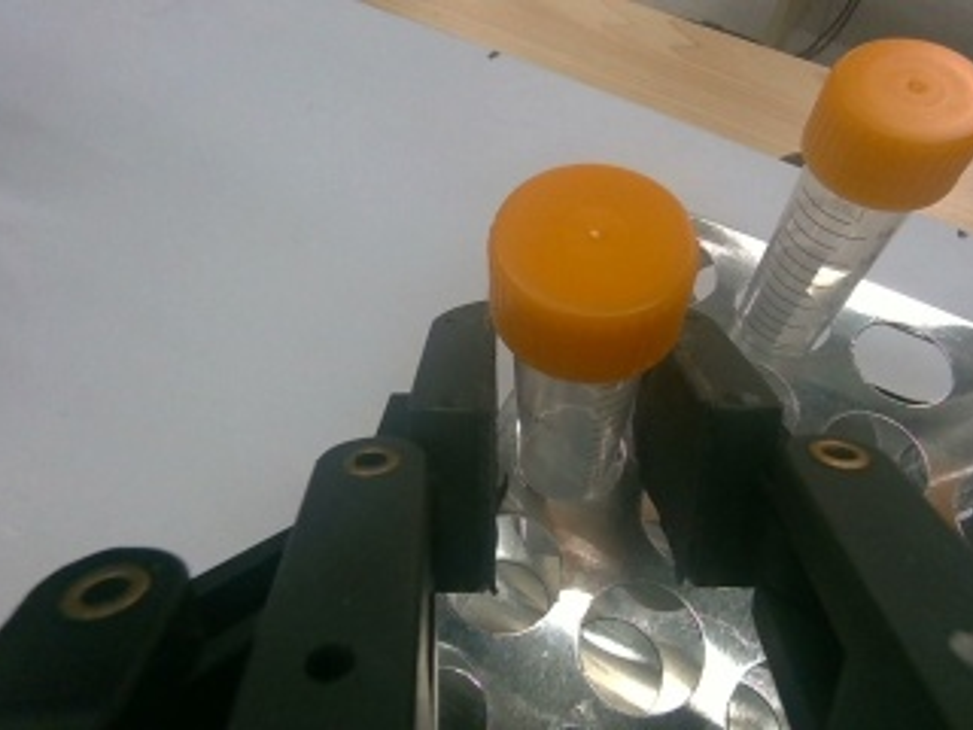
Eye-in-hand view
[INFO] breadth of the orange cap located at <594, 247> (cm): 1.7
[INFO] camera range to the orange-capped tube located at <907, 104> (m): 0.081
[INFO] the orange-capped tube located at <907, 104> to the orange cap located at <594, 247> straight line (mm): 54
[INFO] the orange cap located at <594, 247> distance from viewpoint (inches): 2.1
